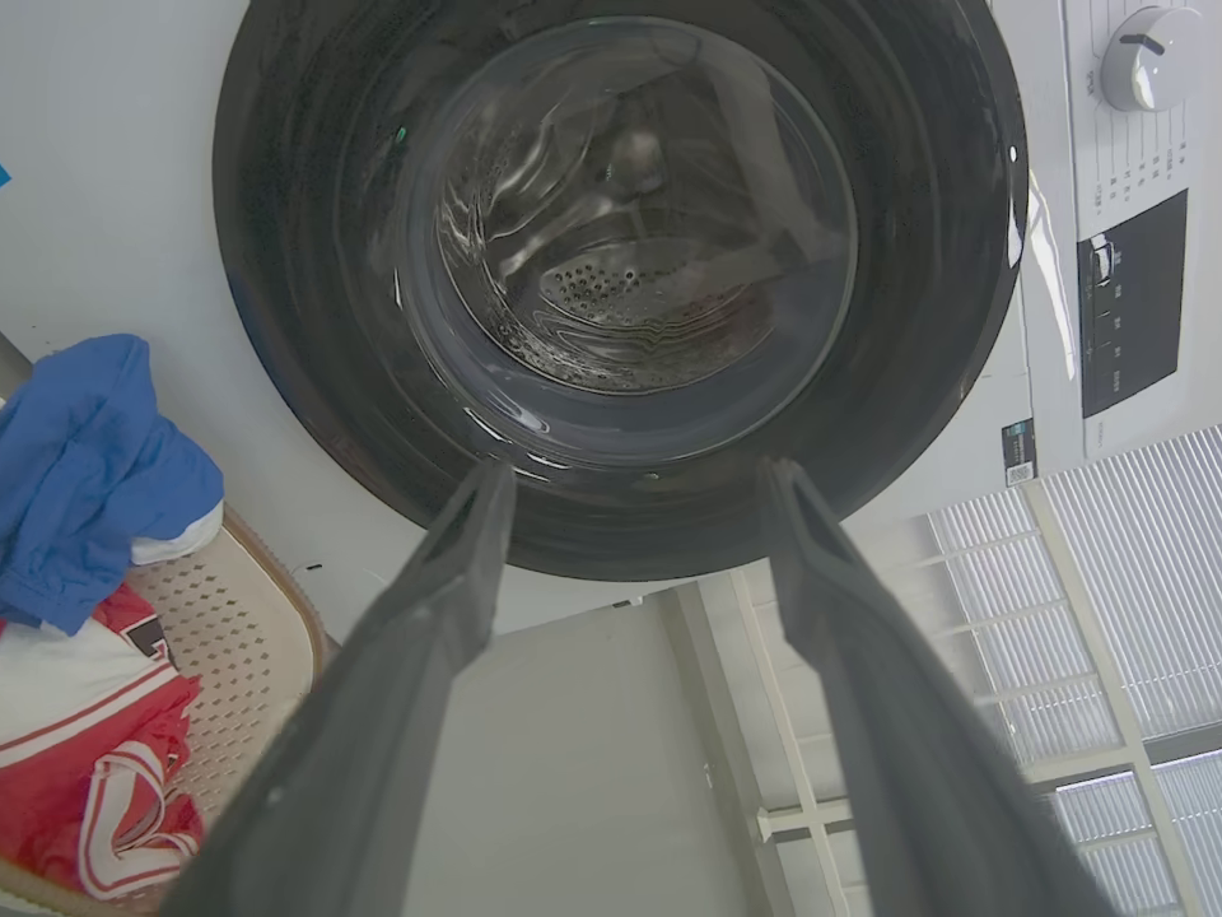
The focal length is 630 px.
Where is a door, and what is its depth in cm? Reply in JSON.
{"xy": [303, 317], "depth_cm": 41.6}
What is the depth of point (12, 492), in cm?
35.6
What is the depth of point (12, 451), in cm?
34.5
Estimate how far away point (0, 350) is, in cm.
48.0
